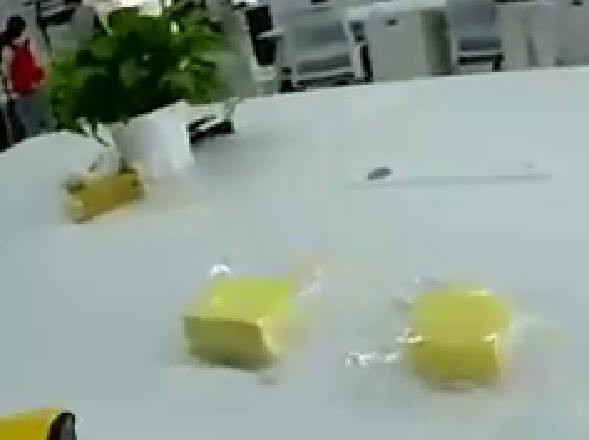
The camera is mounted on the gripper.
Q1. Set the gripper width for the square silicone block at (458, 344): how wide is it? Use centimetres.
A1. approx. 7.1 cm

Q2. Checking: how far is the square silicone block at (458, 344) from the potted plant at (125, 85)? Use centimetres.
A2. approx. 70.7 cm

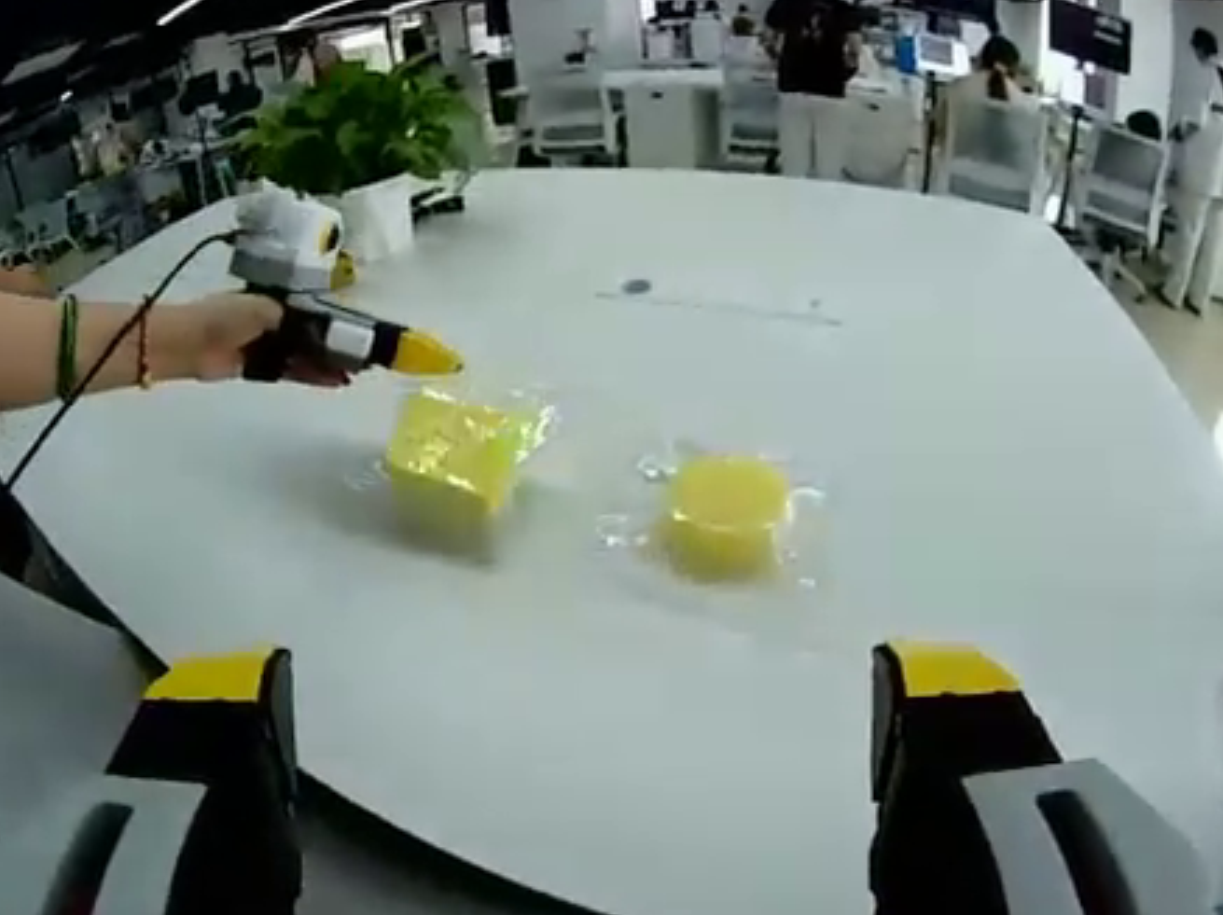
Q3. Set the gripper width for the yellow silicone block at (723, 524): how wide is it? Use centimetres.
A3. approx. 7.8 cm

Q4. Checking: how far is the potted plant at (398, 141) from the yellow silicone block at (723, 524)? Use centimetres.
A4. approx. 71.5 cm

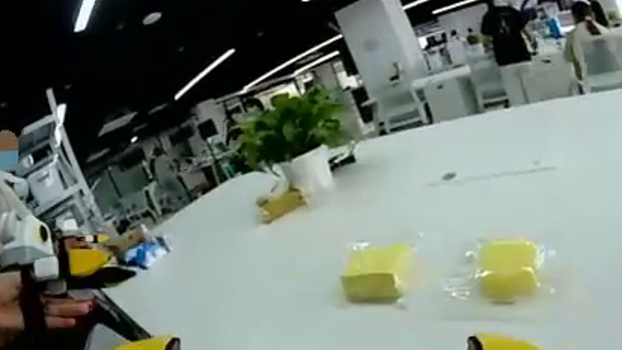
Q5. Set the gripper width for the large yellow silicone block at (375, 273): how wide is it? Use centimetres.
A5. approx. 8.8 cm

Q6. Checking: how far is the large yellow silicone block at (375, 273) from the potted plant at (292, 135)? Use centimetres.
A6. approx. 56.1 cm

